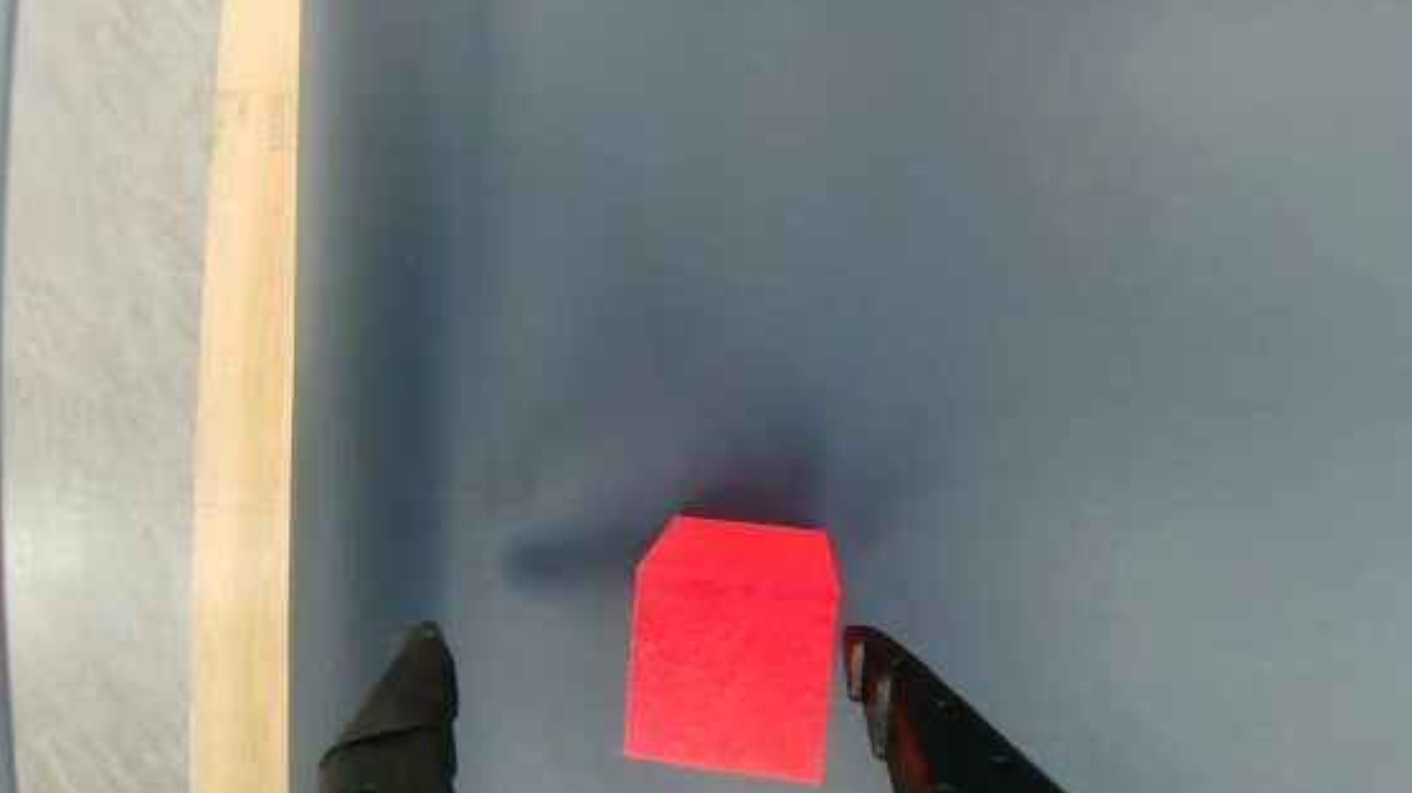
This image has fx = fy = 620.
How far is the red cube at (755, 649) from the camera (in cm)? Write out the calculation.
True size ≈ 3.6 cm
Edge pixels: (632, 638), (831, 657)
Size in pixels = √((831 − 632)² + (657 − 638)²) = 200 px
Depth = focal length × true size ÷ size in pixels = 620 × 3.6 ÷ 200 = 11.2 cm
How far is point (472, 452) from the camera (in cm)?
15.4
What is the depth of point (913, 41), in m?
0.142
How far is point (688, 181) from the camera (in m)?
0.147
